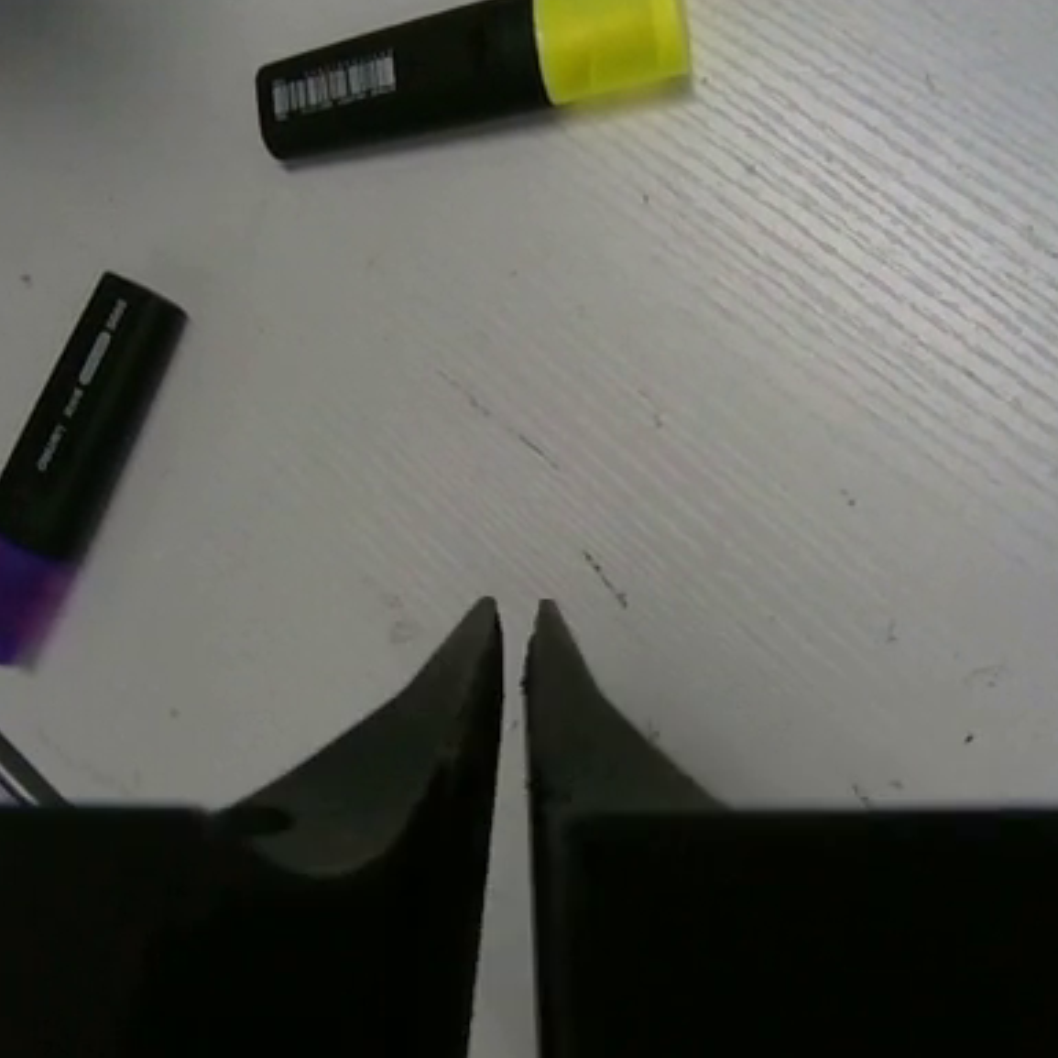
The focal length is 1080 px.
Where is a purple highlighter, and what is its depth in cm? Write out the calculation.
Position in the image: (61, 471)
Endpoints: (15, 449), (111, 496)
Apparent span = √((111 - 15)² + (496 - 449)²) = 107 px
Real span ≈ 2.6 cm
Distance = focal length × real span / apparent span = 1080 × 2.6 / 107 = 26.2 cm
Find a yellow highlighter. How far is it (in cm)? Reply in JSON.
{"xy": [482, 61], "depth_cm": 24.3}
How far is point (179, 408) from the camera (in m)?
0.279
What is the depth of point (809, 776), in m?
0.242
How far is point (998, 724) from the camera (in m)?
0.232
